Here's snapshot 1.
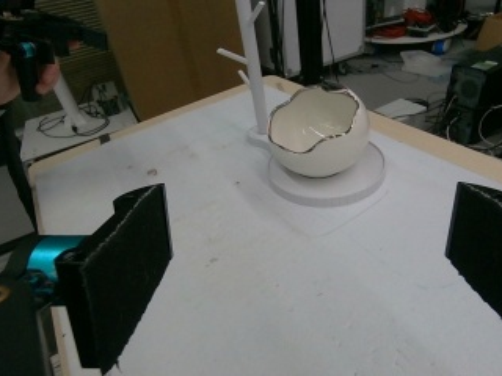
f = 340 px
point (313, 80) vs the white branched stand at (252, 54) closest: The white branched stand at (252, 54)
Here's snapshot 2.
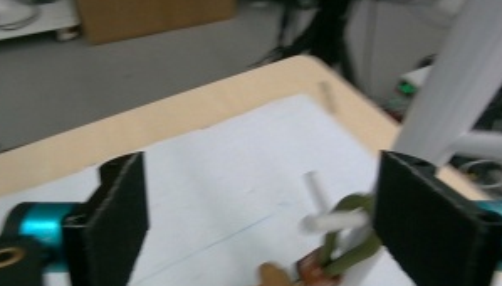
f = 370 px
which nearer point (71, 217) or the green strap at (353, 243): Point (71, 217)
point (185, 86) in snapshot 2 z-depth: 148.7 cm
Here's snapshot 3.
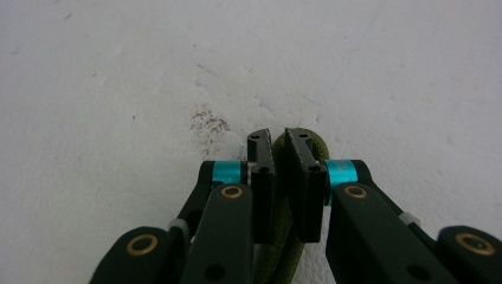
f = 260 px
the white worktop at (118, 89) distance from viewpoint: 12.5 cm
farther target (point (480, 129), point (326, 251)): Point (480, 129)
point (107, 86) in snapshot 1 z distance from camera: 237.8 cm
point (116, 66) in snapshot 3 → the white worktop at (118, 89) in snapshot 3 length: 1.5 cm
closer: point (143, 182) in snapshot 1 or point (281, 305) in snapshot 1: Point (281, 305) in snapshot 1
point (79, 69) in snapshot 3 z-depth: 13.0 cm
